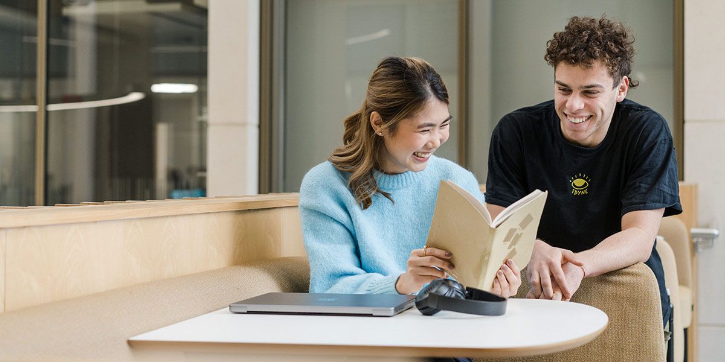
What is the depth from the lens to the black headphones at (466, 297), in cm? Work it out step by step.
Edges: (414, 299), (507, 300)
Actual size across the view ≈ 19.9 cm
Size in the image = √((507 − 414)² + (300 − 299)²) = 93 px
Focal length ≈ 760 px
Depth = focal length × actual size ÷ size in the image = 760 × 19.9 ÷ 93 = 162.6 cm
